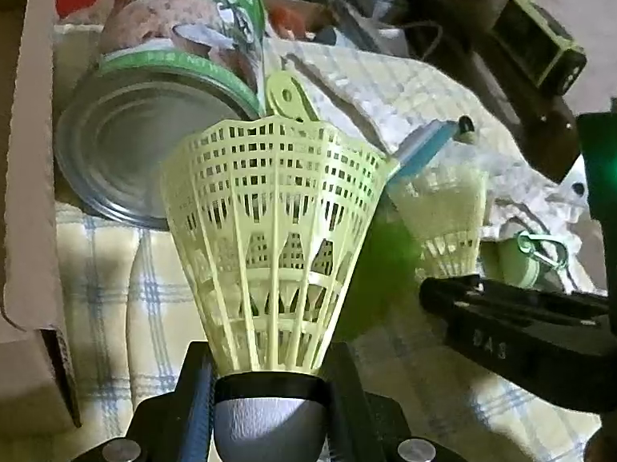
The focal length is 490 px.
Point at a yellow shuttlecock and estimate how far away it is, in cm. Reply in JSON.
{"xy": [441, 205], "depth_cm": 26.1}
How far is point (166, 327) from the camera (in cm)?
21.9
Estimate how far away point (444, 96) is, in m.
0.436
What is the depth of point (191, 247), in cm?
11.7
